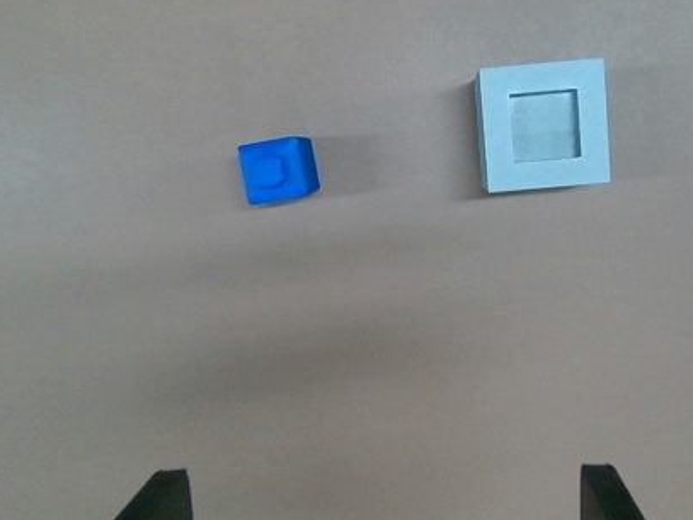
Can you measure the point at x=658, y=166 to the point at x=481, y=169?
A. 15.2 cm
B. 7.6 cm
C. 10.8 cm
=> A. 15.2 cm
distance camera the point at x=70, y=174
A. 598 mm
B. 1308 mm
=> A. 598 mm
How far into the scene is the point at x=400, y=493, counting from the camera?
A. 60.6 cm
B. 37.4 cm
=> A. 60.6 cm
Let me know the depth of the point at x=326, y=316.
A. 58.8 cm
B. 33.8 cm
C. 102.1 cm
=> A. 58.8 cm
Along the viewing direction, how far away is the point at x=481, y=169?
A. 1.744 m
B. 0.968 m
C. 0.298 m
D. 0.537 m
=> D. 0.537 m
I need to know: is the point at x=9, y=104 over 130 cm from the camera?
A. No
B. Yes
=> A. No
